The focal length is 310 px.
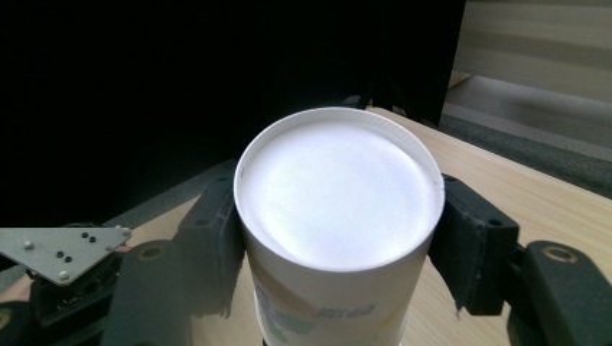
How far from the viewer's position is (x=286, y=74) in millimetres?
1269

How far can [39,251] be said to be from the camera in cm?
22.5

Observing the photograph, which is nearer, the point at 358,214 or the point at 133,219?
the point at 358,214

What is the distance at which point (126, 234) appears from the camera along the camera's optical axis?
0.842 feet

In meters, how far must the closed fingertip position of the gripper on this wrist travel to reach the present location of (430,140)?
0.469

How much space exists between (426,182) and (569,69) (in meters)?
1.690

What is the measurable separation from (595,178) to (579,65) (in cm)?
46.9

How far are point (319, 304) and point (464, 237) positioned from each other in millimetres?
39

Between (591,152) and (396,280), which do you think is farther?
(591,152)

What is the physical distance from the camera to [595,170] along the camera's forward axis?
4.331 feet

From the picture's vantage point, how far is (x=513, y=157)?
4.802ft

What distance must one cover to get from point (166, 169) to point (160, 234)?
0.902 metres

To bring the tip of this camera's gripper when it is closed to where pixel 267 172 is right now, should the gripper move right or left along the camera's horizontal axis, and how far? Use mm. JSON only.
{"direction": "left", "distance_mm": 19}

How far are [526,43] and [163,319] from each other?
1762mm

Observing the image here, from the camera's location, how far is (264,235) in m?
0.074

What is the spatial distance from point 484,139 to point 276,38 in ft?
3.821

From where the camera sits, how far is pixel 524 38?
1367 mm

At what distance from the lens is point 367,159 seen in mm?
88

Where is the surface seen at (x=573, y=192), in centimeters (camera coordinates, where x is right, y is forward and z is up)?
(34.2, 39.7, -2.5)

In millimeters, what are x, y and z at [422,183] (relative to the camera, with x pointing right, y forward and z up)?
(31, 82, -3)

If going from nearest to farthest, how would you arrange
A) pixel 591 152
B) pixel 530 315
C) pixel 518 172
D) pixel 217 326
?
pixel 530 315
pixel 217 326
pixel 518 172
pixel 591 152

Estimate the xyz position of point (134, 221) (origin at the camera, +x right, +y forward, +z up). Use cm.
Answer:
(-75.6, 138.4, -21.7)

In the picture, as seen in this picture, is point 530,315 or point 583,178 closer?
point 530,315

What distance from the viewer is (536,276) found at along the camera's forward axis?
62mm

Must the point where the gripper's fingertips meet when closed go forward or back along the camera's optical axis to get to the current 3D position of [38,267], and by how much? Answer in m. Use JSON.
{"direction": "forward", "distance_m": 0.105}

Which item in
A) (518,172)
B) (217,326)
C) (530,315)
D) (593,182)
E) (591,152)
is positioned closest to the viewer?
(530,315)

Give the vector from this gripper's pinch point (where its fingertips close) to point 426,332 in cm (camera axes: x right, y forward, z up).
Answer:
(10.5, 18.2, -14.4)
